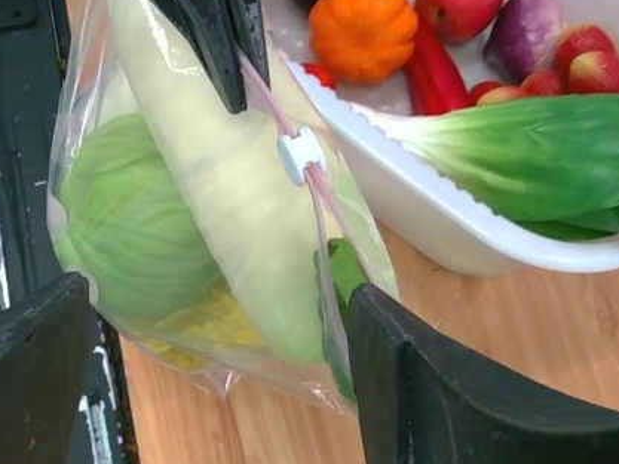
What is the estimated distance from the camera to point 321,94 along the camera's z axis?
0.35 meters

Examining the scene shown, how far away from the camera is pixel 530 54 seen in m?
0.50

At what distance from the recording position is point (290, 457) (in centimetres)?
44.0

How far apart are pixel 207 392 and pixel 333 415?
0.295ft

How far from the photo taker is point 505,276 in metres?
0.50

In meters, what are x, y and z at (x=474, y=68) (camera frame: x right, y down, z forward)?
(0.136, -0.137, 0.545)

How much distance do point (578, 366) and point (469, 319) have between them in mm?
86

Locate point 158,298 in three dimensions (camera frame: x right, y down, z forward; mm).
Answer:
(-69, 30, 282)

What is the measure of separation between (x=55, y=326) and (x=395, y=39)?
407 mm

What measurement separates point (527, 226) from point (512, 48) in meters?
0.18

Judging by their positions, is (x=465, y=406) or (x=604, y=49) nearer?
(x=465, y=406)

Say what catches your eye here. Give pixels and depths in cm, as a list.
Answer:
- long white radish [214,159]: 21.1 cm
- cabbage [131,226]: 27.0 cm

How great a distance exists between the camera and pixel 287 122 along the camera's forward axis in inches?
7.58

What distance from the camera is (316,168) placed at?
184mm

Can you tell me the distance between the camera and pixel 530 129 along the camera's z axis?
385mm

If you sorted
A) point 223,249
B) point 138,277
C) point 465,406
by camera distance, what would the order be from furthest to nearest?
point 138,277, point 223,249, point 465,406

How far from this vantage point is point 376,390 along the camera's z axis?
0.12 m

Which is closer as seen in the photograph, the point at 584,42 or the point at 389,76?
the point at 584,42
